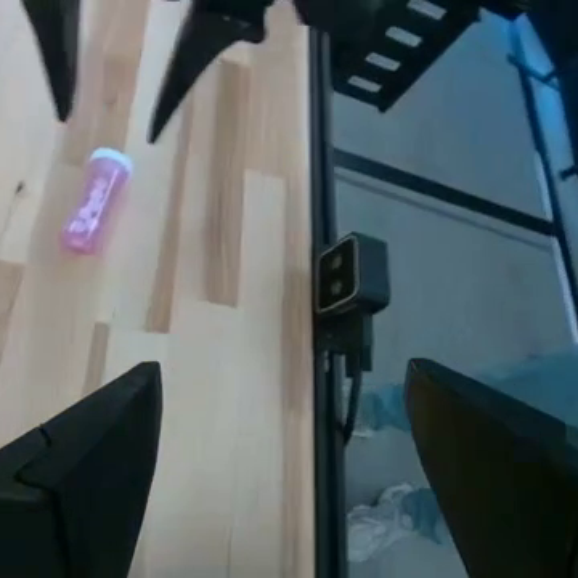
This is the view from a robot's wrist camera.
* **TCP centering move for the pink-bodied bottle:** left 87 mm; up 21 mm
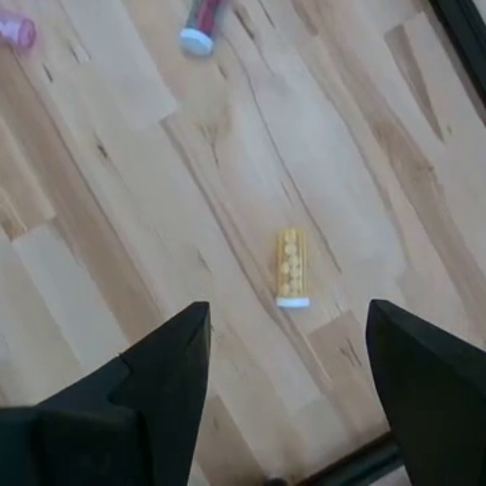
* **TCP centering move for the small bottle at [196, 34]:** left 52 mm; up 90 mm
